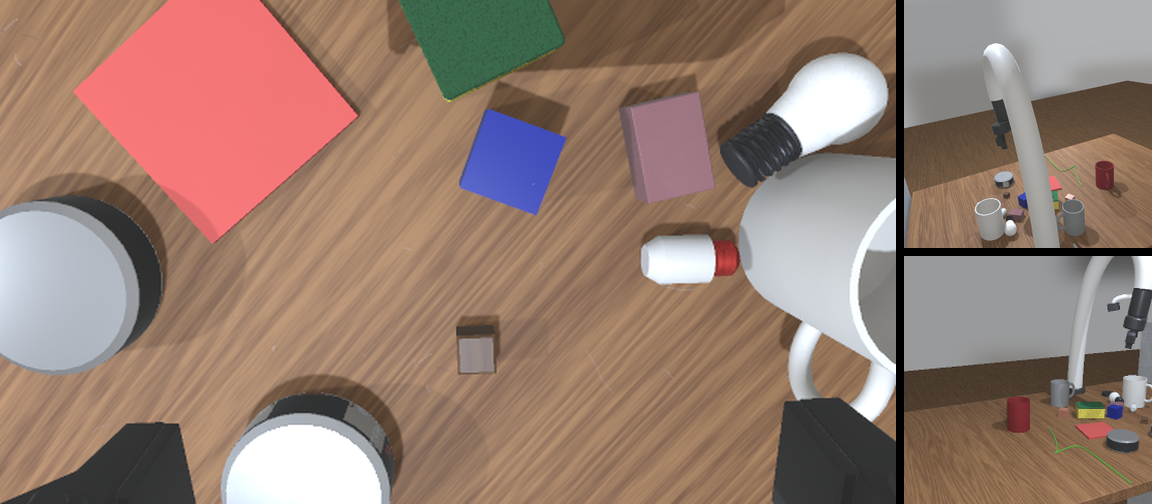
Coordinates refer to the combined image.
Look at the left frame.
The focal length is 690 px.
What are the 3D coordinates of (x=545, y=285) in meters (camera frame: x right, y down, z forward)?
(0.051, 0.017, 0.356)

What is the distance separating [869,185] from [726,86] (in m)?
0.094

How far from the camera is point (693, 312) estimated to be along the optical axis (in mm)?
358

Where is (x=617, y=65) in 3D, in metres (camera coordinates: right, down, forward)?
(0.083, -0.091, 0.335)

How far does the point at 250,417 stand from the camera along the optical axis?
371 mm

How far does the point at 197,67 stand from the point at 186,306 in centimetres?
12.2

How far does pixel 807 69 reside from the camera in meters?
0.311

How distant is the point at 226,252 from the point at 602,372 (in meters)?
0.207

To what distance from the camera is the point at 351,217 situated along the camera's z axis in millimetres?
350

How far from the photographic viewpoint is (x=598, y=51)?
33.4 centimetres

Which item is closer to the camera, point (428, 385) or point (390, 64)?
point (390, 64)

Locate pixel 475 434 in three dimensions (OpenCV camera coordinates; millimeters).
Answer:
(15, 99, 371)

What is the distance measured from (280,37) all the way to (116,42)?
8.2 cm

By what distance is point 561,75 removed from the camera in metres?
0.336

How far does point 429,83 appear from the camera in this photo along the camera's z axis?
1.107ft

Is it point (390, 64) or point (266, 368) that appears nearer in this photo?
point (390, 64)

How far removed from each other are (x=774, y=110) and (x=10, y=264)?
14.21 inches

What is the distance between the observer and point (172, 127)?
33.6 centimetres

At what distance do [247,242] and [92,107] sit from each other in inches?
3.84

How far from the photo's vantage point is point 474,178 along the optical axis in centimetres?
30.9
